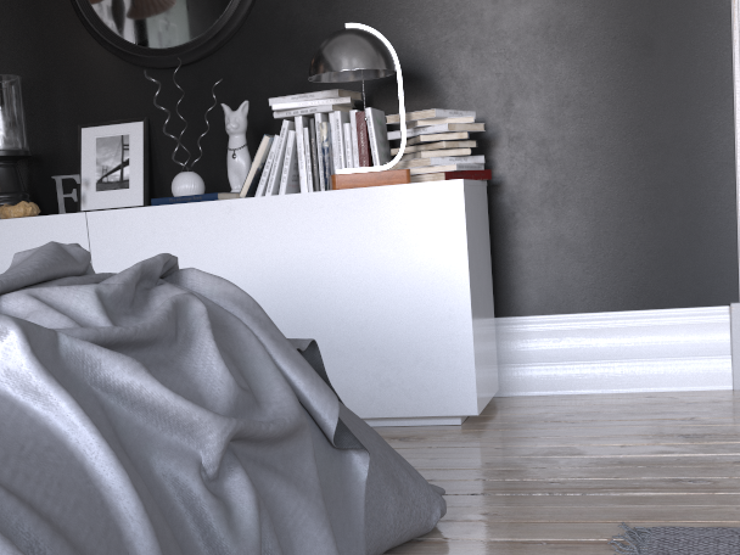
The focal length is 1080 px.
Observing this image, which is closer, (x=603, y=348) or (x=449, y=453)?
(x=449, y=453)

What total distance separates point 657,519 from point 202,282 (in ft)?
4.05

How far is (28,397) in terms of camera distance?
1537 millimetres

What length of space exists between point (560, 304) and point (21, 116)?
2.46 metres

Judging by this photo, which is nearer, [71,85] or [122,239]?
[122,239]

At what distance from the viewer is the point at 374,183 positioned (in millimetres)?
3933

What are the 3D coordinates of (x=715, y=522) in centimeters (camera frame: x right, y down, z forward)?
(82, 58, 254)

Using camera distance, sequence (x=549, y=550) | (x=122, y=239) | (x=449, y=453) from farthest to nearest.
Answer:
(x=122, y=239) → (x=449, y=453) → (x=549, y=550)

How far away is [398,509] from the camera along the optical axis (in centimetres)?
242

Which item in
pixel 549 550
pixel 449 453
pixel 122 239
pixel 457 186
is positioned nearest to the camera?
pixel 549 550

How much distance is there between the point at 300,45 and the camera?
4594 mm

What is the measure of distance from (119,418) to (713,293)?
122 inches

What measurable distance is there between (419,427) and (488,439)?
372mm

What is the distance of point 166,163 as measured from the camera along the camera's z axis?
479 centimetres

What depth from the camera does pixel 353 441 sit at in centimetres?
223

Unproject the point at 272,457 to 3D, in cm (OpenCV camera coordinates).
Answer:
(-18, 33, 198)

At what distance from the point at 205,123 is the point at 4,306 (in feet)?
9.50

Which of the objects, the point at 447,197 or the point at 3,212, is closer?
the point at 447,197

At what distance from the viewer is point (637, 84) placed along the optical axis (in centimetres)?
427

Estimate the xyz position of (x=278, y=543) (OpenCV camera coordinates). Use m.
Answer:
(-0.16, 0.46, 1.83)

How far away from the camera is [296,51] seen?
15.1 feet

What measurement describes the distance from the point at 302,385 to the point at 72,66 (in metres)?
3.13

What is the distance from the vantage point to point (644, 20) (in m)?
4.25
